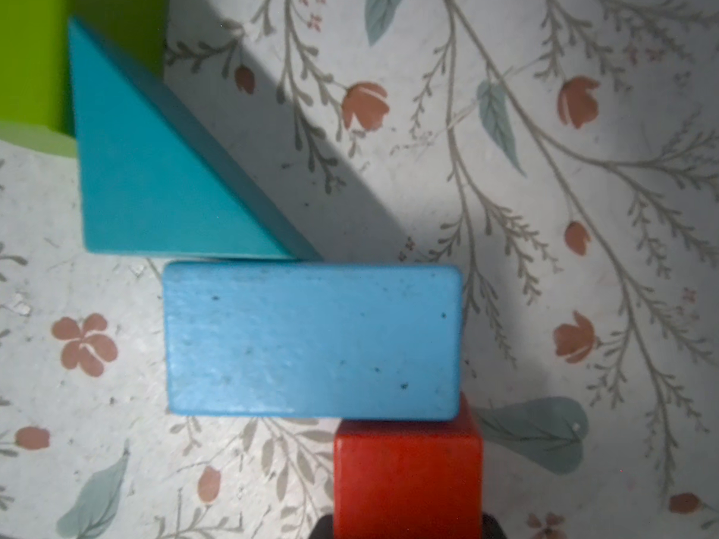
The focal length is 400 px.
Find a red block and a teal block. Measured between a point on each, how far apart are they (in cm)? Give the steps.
Red block: at (406, 466), depth ≈ 7.7 cm
Teal block: at (307, 340), depth ≈ 7.7 cm
Gap in the image plane ≈ 3.0 cm
Depth gap = 7.7 - 7.7 = 0.0 cm
Total distance = √(gap in the image plane² + depth gap²) = √(3.0² + 0.0²) = 3.0 cm
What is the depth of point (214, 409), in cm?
7.9
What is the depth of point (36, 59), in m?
0.073
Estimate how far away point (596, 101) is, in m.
0.101
